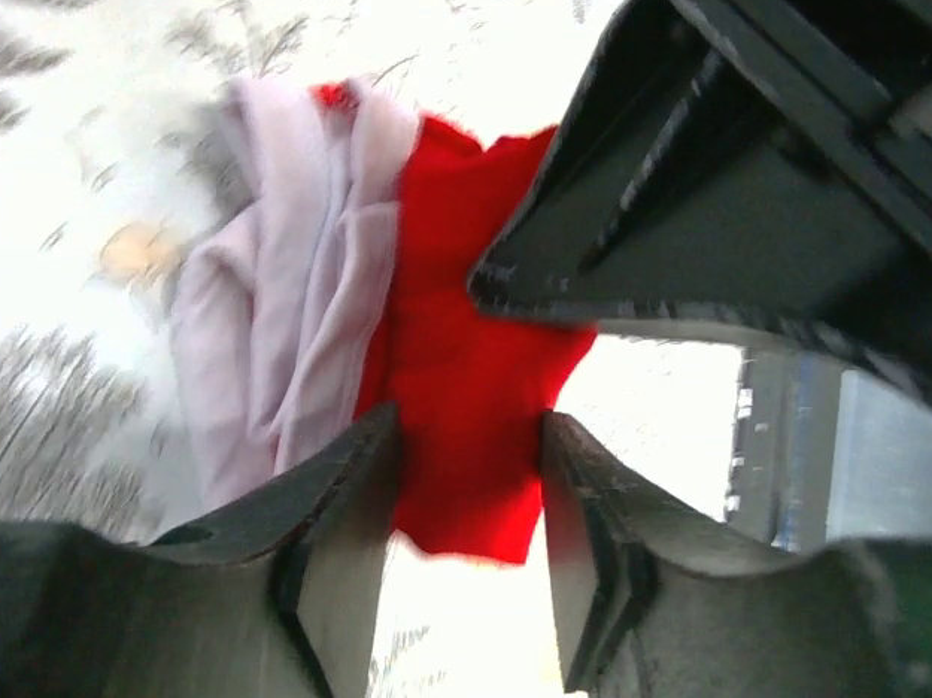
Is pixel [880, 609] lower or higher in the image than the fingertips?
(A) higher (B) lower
(B) lower
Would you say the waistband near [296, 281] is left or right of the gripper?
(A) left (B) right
(A) left
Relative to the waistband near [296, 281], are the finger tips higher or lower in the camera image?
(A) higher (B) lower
(B) lower
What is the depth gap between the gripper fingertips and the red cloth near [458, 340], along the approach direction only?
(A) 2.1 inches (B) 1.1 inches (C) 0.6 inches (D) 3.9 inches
(C) 0.6 inches
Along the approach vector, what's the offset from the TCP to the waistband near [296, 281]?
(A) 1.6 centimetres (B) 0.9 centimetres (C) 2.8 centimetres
(C) 2.8 centimetres
